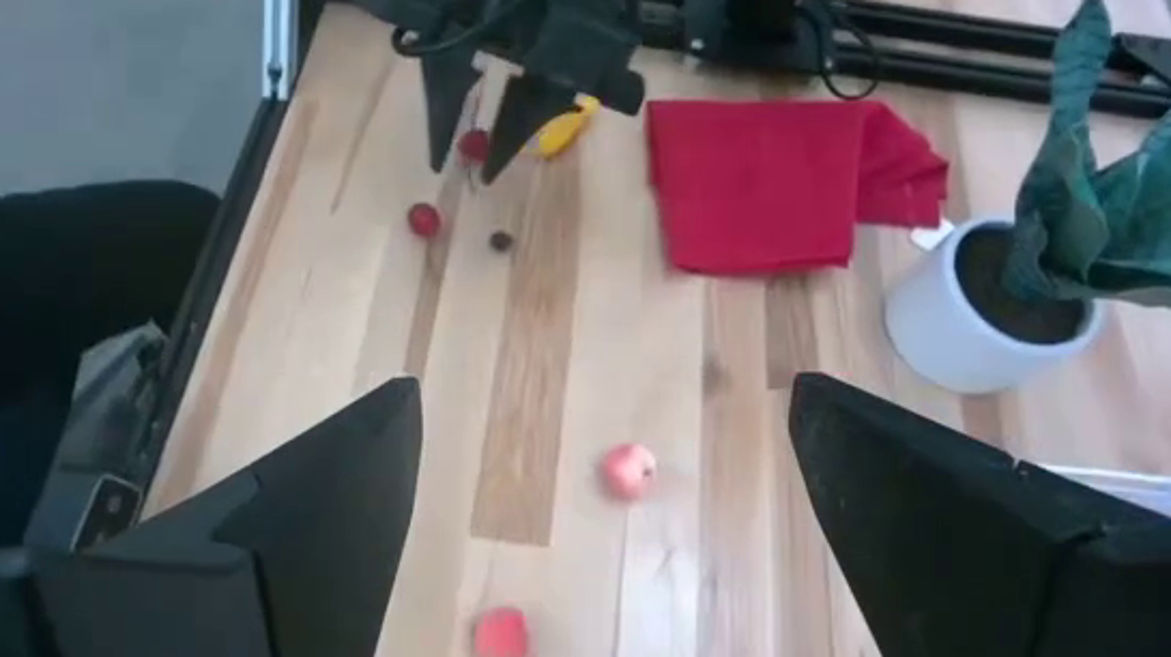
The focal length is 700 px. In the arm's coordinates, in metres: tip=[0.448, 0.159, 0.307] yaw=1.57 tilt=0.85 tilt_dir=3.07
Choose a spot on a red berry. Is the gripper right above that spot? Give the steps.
Red berry: at (422, 220)
Spot straight below the gripper: (510, 576)
Offset right in the picture: about -0.067 m
Offset up in the picture: about 0.223 m
Picture right, in the arm's axes = (cos(yaw), sin(yaw)) = (cos(1.57), sin(1.57)) = (0.001, 1.000)
Picture up, in the arm's axes = (-sin(yaw), cos(yaw)) = (-1.000, 0.001)
Move = offset right * picture right + offset up * picture up = -0.067 * (0.001, 1.000) + 0.223 * (-1.000, 0.001) = (-0.223, -0.067) m
Goal = tip + move = (0.448, 0.159) + (-0.223, -0.067) = (0.225, 0.092) m
Distance to move = sqrt((-0.223)^2 + (-0.067)^2) = 0.233 m
Lined up (within 0.02 m)? 0.233 >= 0.02, so no
